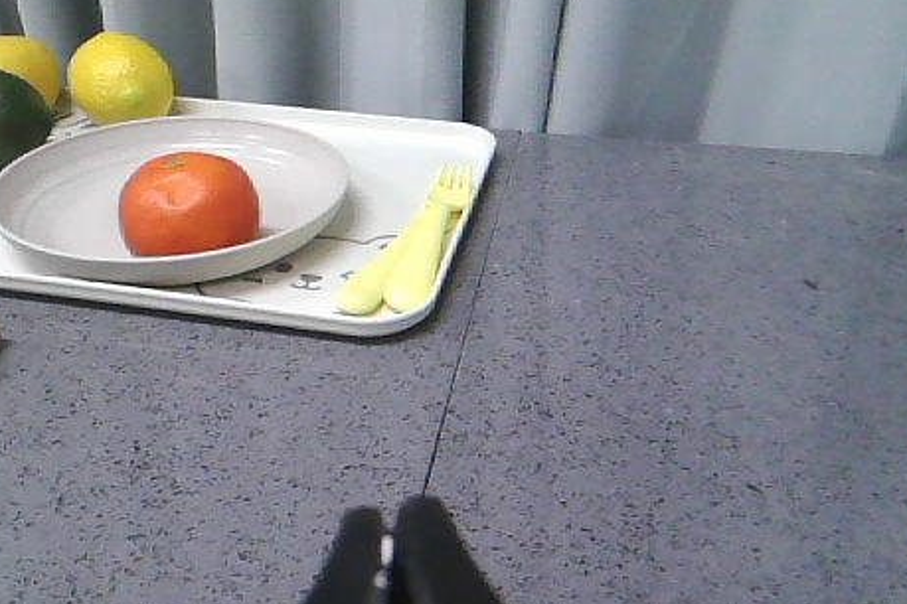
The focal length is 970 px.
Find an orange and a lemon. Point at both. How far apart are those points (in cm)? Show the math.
Orange: pixel (188, 204), depth ≈ 47.2 cm
Lemon: pixel (119, 75), depth ≈ 64.1 cm
Gap in the image plane ≈ 13.0 cm
Depth gap = 64.1 - 47.2 = 16.9 cm
Total distance = sqrt(gap in the image plane^2 + depth gap^2) = sqrt(13.0^2 + 16.9^2) = 21.3 cm
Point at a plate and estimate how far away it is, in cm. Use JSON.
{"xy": [52, 200], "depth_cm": 58.1}
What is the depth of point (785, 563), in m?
0.339
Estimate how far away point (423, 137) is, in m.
0.674
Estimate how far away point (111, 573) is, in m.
0.334
